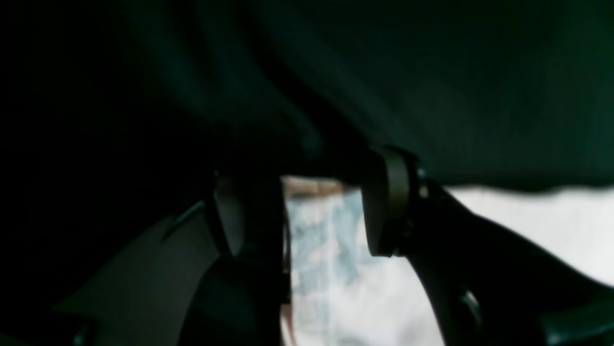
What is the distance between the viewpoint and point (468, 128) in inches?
5.70

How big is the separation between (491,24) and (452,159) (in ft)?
0.23

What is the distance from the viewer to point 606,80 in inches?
5.18

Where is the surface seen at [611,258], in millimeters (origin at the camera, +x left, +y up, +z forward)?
(-190, -52, 161)

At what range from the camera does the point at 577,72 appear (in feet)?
0.43

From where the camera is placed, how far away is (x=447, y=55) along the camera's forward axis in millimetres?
132

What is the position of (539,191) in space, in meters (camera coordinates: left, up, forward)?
(-0.134, -0.009, 0.152)

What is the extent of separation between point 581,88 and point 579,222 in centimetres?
8.0

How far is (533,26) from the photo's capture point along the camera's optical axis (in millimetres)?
127

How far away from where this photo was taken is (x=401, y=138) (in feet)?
0.48

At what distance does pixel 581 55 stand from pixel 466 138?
2.61 inches

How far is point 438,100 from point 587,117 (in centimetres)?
8.1

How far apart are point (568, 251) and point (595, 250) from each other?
1.7 centimetres

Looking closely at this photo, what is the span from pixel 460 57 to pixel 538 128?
0.06 m

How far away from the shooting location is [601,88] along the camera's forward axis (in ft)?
0.44

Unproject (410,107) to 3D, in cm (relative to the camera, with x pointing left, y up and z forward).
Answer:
(-5.4, 3.7, 14.2)

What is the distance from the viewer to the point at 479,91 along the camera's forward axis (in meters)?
0.14

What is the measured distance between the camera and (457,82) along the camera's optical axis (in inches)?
5.40
